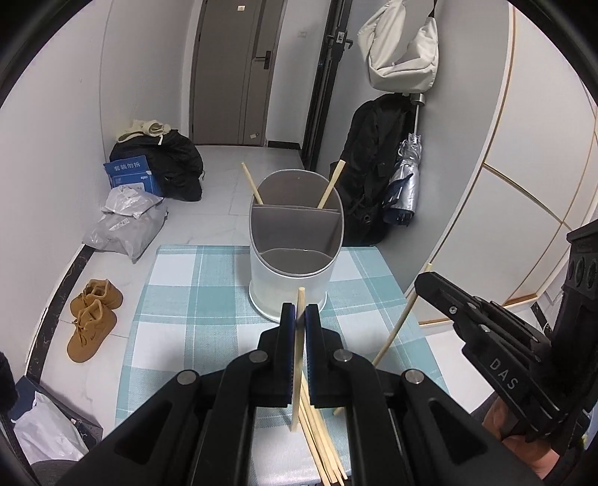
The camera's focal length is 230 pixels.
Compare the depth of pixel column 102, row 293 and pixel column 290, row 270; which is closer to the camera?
pixel column 290, row 270
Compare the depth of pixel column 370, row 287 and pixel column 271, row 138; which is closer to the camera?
pixel column 370, row 287
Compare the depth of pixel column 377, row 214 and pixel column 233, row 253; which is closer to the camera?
pixel column 233, row 253
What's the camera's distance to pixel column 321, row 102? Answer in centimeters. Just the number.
84.3
